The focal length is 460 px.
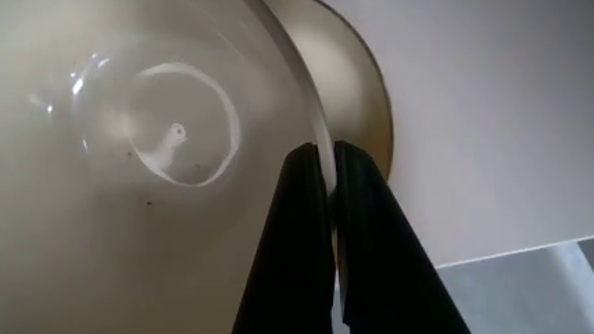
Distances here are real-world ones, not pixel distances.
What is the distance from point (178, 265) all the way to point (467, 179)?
132mm

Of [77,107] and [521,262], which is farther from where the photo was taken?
[521,262]

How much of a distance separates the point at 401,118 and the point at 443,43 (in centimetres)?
3.9

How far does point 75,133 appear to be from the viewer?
193mm

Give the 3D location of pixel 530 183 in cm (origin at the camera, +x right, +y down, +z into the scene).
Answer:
(10.3, 0.7, 19.8)

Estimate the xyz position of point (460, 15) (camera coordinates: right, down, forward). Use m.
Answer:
(0.075, -0.070, 0.207)

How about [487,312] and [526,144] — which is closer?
[526,144]

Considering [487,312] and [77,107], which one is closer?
[77,107]

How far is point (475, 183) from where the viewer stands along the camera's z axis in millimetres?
204

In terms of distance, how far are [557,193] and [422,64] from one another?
0.08 metres

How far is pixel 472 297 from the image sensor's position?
22.51 inches

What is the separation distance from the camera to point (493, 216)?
7.91 inches

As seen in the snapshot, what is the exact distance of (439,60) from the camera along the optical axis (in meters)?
0.21

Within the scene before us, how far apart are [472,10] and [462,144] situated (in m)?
0.06

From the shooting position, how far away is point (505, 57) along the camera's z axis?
20.3cm

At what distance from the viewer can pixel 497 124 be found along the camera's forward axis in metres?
0.20

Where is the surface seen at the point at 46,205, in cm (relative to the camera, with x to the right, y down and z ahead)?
(-10.3, 1.6, 18.4)

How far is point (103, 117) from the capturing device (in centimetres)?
19.4

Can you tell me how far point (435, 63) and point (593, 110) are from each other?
7.0 centimetres

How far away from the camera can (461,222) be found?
0.669ft

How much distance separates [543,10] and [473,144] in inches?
2.61
